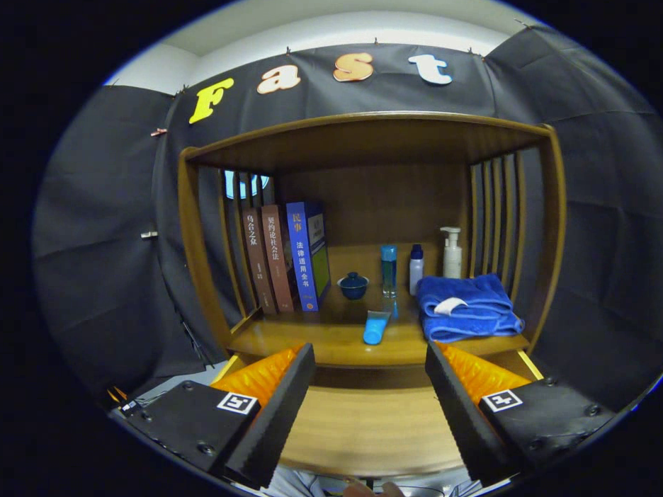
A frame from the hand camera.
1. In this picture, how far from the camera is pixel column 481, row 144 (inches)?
12.3 in
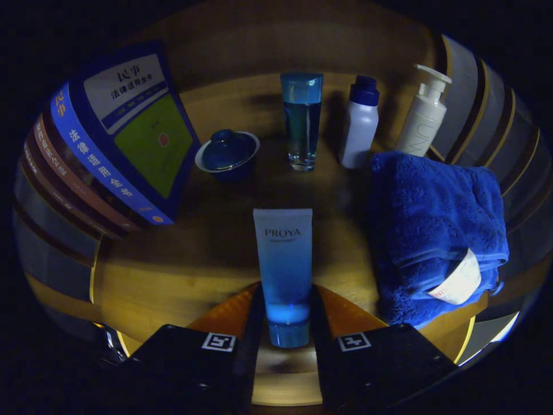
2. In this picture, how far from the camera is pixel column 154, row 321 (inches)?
5.2 in
